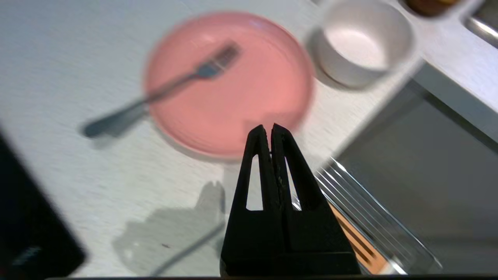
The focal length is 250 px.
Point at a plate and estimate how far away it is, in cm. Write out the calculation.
Location: (230, 83)
Edge pixels: (155, 120), (299, 44)
Size in pixels = sqrt((299 - 155)**2 + (120 - 44)**2) = 163 px
True size ~ 19.5 cm
Depth = focal length * true size / size in pixels = 250 * 19.5 / 163 = 29.9 cm
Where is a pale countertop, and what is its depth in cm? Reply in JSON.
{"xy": [77, 46], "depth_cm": 33.2}
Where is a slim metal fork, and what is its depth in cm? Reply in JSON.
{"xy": [163, 91], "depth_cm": 30.3}
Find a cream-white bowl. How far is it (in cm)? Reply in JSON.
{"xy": [364, 42], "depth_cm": 33.4}
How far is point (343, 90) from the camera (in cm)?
32.4
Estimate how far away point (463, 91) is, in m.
0.334
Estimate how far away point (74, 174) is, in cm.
27.6
